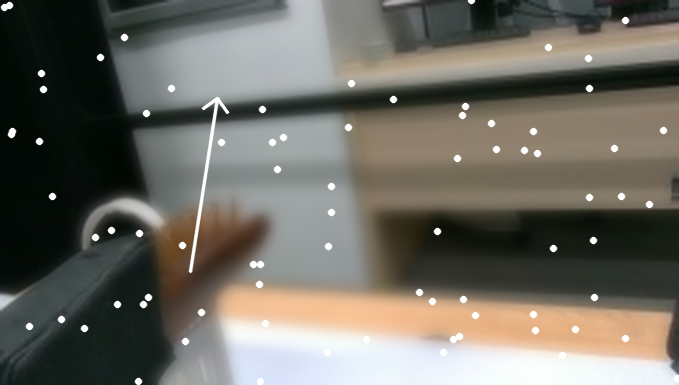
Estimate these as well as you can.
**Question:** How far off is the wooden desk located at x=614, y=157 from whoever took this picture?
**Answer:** roughly 4ft

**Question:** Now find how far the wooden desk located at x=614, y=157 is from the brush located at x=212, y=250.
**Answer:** roughly 4ft

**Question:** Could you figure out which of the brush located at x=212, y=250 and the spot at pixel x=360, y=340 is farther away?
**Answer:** the spot at pixel x=360, y=340

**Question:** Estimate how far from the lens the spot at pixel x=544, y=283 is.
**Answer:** roughly 5ft

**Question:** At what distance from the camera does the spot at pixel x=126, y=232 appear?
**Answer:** roughly 5ft

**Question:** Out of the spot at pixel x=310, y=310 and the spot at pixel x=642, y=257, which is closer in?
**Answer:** the spot at pixel x=310, y=310

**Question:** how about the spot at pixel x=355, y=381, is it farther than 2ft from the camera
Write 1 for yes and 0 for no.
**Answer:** 0

